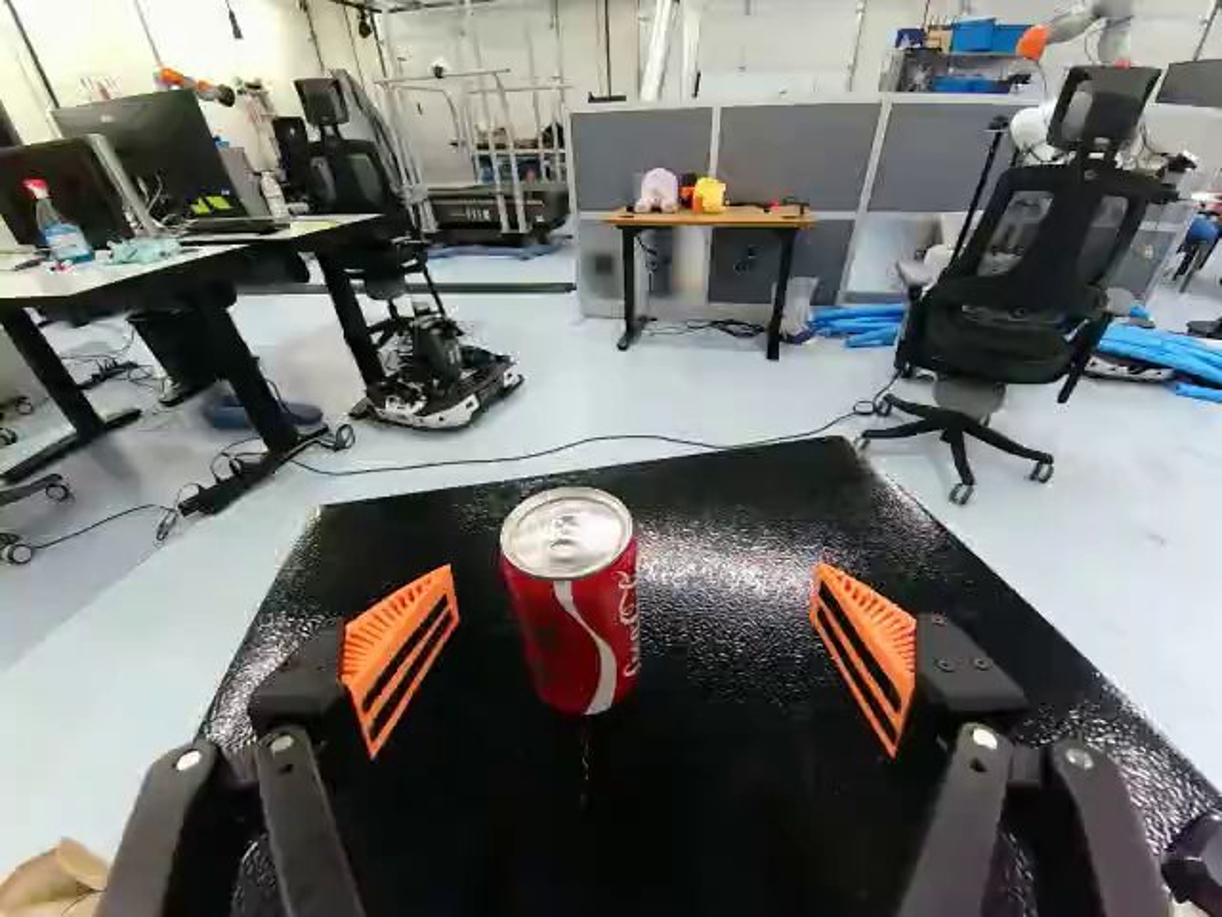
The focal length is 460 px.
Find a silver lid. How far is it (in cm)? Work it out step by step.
Location: (568, 535)
Edge pixels: (503, 533), (631, 533)
Span in pixels = 631 - 503 = 128 px
Actual span ≈ 5.1 cm
Distance from the camera = focal length × actual span / span in pixels = 460 × 5.1 / 128 = 18.3 cm
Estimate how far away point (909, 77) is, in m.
2.28
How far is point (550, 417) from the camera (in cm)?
210.0
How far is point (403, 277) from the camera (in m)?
2.58
